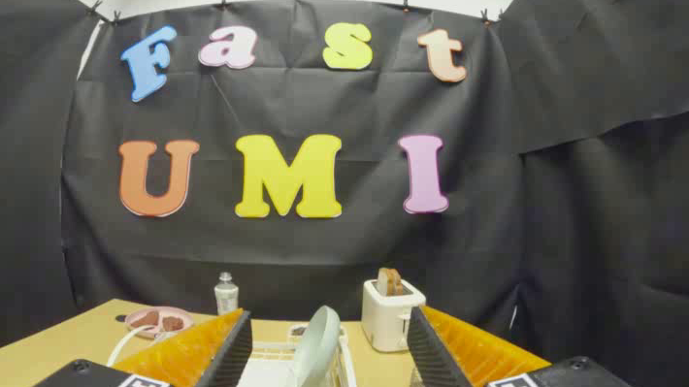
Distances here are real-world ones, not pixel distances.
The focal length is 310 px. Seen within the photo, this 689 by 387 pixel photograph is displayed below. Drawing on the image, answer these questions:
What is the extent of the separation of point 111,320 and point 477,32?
181.0cm

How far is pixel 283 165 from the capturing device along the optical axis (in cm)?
99.6

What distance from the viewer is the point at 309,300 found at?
0.982 m

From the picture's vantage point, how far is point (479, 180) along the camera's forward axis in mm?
1065

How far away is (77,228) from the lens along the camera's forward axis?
81.8 cm

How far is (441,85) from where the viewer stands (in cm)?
107.0

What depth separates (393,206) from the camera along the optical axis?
1.034m

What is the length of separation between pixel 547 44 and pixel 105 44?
1742 mm

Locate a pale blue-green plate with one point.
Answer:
(315, 353)

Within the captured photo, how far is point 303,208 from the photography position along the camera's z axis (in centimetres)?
99.8

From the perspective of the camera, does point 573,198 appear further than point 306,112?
No

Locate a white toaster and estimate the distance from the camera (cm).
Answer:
[388,314], 66.4 cm

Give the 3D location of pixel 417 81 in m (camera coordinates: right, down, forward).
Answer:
(0.269, -0.465, 1.052)

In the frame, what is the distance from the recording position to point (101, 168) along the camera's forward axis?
2.841 ft

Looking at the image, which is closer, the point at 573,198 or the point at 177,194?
the point at 573,198

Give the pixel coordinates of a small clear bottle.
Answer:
[226,293]

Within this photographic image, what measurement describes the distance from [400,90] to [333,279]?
78.2cm

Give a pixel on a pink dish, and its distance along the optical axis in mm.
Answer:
(158,319), 698 mm

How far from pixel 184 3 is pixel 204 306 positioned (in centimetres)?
139.2

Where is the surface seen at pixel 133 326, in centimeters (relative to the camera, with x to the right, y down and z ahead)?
(-55.0, 40.4, 60.7)
